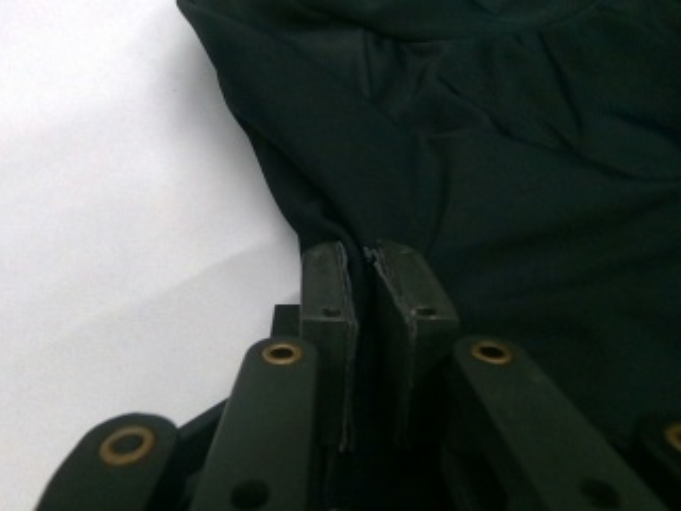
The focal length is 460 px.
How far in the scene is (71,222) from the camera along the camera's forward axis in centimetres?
11.3

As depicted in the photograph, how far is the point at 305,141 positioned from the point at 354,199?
1.8cm

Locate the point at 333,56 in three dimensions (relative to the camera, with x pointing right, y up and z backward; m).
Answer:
(-0.002, 0.061, -0.140)

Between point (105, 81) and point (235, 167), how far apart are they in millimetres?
50

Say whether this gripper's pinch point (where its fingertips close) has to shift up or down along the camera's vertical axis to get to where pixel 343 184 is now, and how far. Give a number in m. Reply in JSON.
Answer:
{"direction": "up", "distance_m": 0.023}

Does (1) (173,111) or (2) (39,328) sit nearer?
(2) (39,328)

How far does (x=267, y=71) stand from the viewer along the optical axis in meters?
0.111

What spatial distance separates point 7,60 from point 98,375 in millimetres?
101

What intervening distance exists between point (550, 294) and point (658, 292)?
1.09 inches

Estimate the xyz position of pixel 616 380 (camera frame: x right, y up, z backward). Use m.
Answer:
(0.057, -0.026, -0.099)

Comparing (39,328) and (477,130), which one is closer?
(39,328)

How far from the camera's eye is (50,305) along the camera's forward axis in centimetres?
10.4

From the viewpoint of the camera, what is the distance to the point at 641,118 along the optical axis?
147mm

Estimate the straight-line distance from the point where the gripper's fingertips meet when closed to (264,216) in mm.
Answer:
27

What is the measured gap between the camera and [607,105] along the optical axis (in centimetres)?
14.8

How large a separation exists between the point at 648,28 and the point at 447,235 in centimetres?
12.6

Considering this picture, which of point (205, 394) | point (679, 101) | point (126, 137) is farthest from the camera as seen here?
point (679, 101)

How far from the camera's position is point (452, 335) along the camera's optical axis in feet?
0.245

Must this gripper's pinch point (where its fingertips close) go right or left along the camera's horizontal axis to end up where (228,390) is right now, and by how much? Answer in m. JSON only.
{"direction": "left", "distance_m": 0.028}

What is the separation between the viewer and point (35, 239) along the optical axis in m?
0.110

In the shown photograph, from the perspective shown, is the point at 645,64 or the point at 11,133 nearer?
the point at 11,133

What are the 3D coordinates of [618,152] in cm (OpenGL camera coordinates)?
(8.1, 3.0, -13.9)

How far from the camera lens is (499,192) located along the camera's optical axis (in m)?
0.119

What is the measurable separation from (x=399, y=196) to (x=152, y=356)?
0.069 m

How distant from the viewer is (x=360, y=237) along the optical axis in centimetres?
10.0

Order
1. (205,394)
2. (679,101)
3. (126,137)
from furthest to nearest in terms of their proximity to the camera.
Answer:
(679,101) > (126,137) > (205,394)

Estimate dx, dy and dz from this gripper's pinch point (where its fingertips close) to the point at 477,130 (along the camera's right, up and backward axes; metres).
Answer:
(0.036, 0.042, -0.020)
